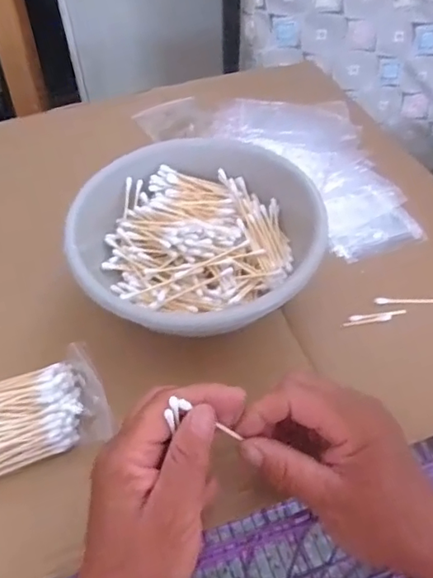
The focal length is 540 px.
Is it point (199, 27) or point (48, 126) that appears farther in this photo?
point (199, 27)

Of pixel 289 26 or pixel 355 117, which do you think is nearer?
pixel 355 117

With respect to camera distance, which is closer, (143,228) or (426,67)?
(143,228)

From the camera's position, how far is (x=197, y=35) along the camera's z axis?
1.02 meters

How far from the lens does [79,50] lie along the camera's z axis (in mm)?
1091

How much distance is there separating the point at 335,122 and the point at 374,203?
13.6cm

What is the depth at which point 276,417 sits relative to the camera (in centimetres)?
30.8

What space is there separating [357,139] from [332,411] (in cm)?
34.2

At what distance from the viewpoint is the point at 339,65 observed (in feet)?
2.58

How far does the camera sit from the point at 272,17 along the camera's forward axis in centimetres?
74.5

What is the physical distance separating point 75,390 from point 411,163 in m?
0.36

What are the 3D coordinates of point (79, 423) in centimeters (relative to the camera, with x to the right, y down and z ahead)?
(-9.2, 8.9, 36.3)

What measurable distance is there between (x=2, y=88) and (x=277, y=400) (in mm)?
1246

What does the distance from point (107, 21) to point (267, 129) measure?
25.50 inches

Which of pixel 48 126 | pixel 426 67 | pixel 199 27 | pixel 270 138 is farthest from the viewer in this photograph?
pixel 199 27

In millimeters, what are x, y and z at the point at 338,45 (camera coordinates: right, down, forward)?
(174, -348, 767)

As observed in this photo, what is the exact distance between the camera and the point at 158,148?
0.46 metres

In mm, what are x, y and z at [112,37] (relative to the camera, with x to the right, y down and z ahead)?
(-206, -498, 1046)

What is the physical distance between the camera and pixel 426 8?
0.72 metres

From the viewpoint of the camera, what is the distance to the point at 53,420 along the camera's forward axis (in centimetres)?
34.8

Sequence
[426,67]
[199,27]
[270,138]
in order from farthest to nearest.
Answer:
1. [199,27]
2. [426,67]
3. [270,138]

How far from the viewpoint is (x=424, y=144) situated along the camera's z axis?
0.89m

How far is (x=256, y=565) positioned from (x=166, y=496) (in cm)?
64.2
